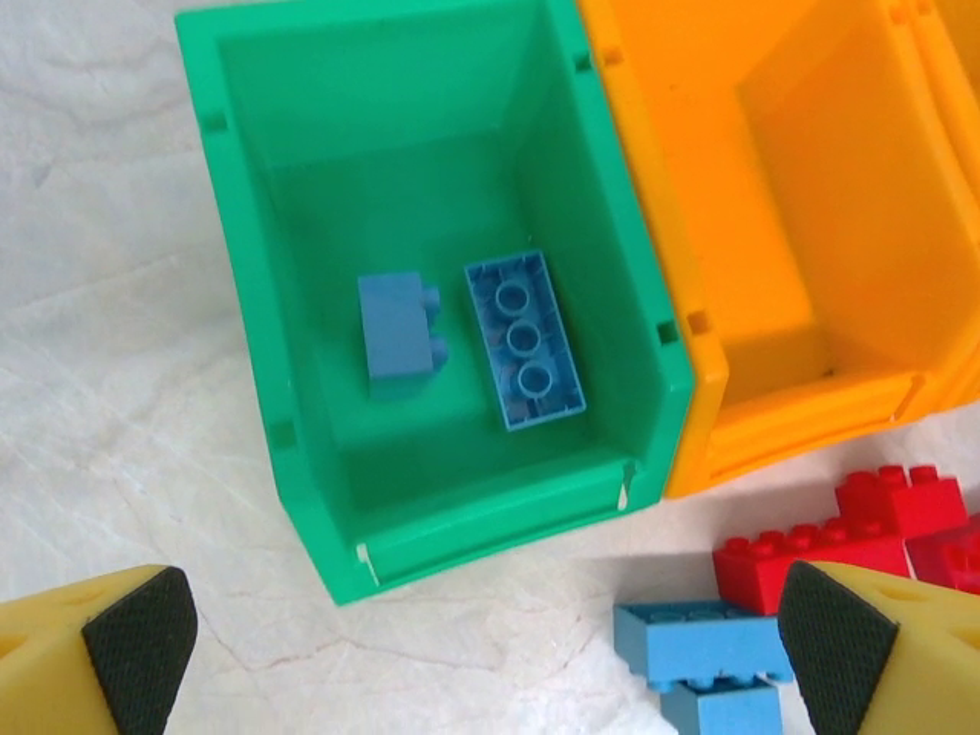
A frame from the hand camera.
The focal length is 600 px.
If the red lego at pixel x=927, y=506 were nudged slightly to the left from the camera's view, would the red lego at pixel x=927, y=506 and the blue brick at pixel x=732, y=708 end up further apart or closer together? closer together
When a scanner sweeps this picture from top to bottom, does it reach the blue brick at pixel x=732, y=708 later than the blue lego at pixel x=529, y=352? yes
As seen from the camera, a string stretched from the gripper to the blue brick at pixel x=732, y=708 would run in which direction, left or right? right
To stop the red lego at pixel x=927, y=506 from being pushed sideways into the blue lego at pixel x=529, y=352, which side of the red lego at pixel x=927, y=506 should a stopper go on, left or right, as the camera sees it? left
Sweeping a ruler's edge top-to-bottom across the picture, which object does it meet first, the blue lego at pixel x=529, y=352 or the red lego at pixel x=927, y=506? the blue lego
